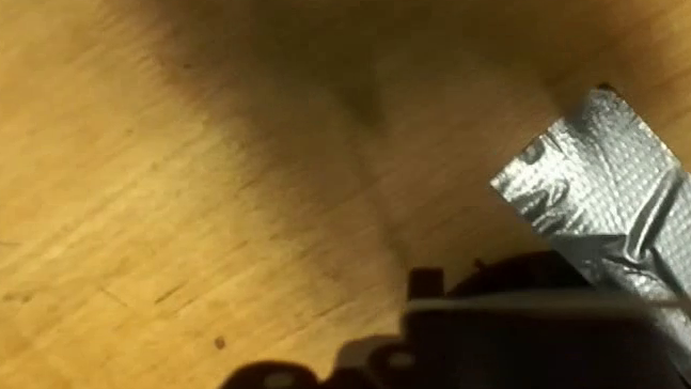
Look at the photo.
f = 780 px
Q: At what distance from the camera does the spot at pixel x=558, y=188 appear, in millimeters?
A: About 243 mm
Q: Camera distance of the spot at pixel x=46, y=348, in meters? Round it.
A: About 0.28 m
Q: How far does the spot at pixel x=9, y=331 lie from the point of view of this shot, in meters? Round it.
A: About 0.28 m
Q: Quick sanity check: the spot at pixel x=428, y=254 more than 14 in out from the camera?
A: No
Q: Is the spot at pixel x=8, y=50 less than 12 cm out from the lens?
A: No
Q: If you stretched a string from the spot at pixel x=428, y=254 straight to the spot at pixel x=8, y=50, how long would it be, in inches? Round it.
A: About 6 in
